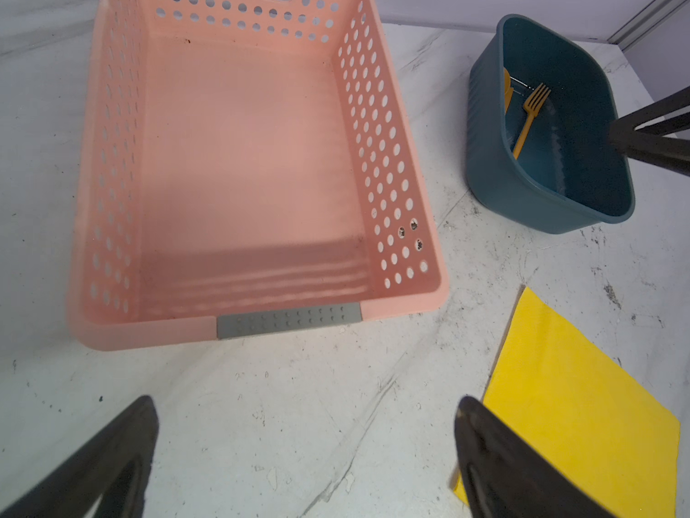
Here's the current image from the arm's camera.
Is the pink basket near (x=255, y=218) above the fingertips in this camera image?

Yes.

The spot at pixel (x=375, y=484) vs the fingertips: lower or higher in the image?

The spot at pixel (x=375, y=484) is lower in the image.

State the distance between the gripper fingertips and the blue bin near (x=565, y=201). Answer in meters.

Roughly 0.320 m.

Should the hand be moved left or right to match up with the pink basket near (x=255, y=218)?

Pretty sure it's left.

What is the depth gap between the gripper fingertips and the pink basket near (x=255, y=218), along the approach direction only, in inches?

7.3 in more.

